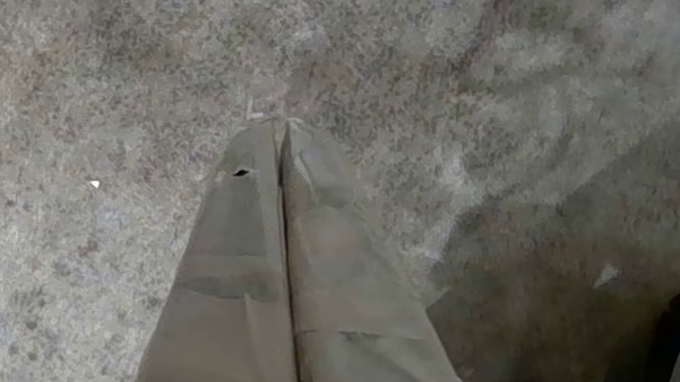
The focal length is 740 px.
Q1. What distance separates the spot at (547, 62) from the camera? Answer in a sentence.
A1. It's roughly 501 mm from the lens.

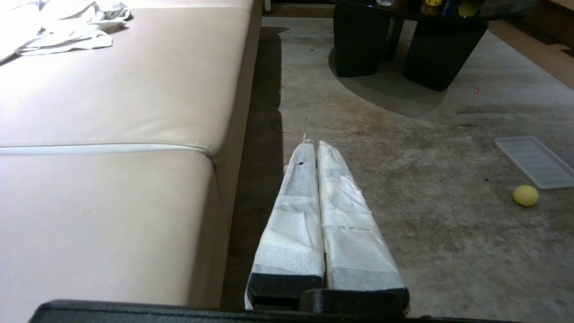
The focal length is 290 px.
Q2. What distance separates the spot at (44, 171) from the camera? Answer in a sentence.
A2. It's roughly 426 mm from the lens.

